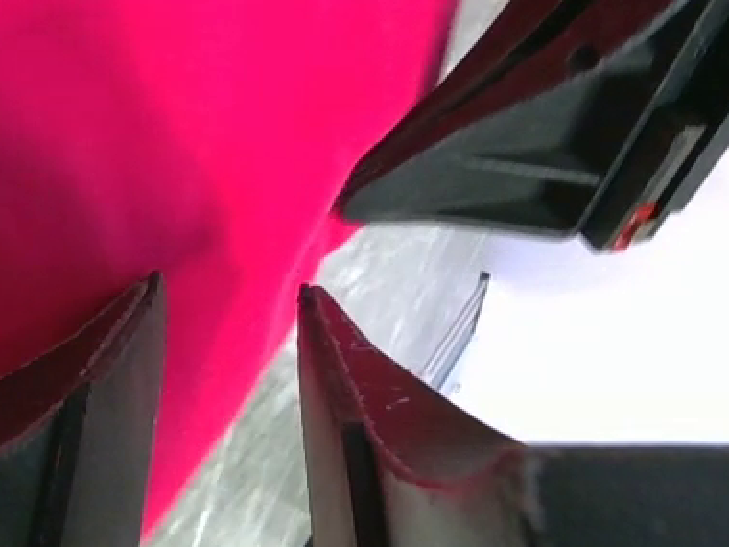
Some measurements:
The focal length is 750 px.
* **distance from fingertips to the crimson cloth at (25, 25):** 6.5 centimeters
